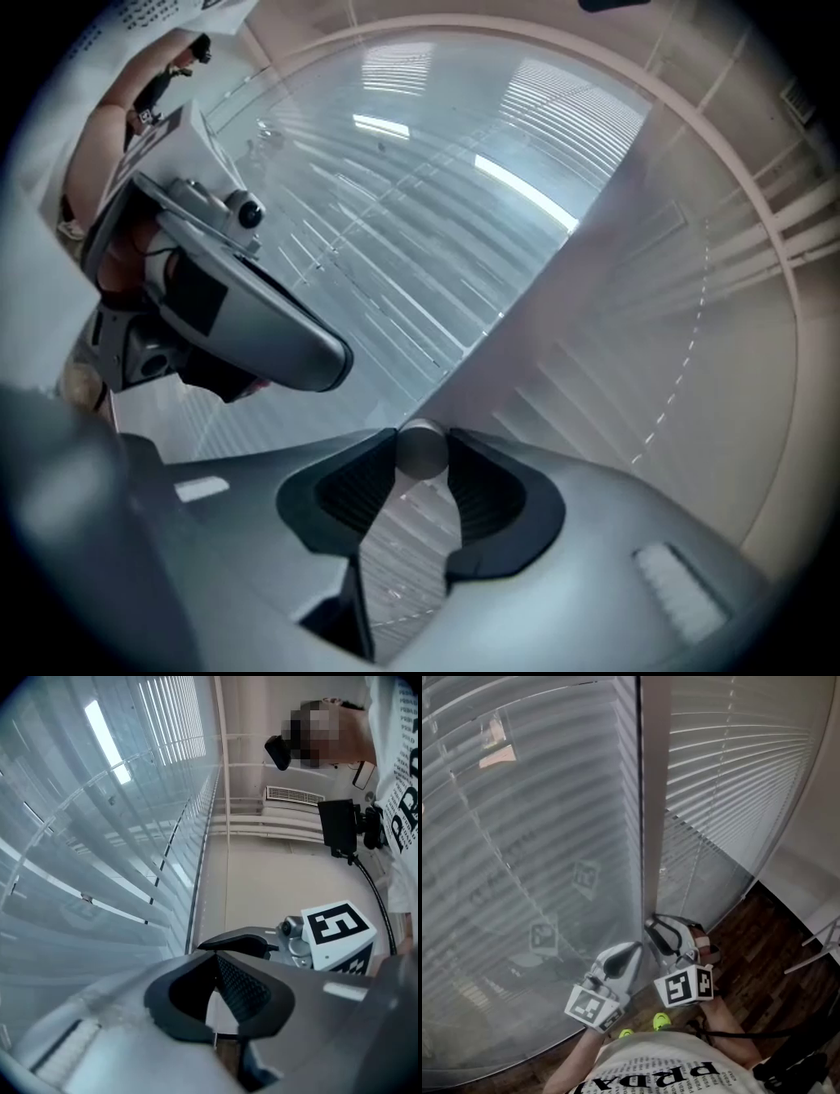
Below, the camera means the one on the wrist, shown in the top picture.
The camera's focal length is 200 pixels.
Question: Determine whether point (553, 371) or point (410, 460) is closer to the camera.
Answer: Point (410, 460)

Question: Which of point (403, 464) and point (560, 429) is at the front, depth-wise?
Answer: Point (403, 464)

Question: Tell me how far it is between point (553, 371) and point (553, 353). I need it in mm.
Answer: About 14 millimeters

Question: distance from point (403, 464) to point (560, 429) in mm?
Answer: About 119 millimeters

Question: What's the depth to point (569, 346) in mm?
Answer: About 132 millimeters

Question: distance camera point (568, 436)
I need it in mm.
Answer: About 122 millimeters

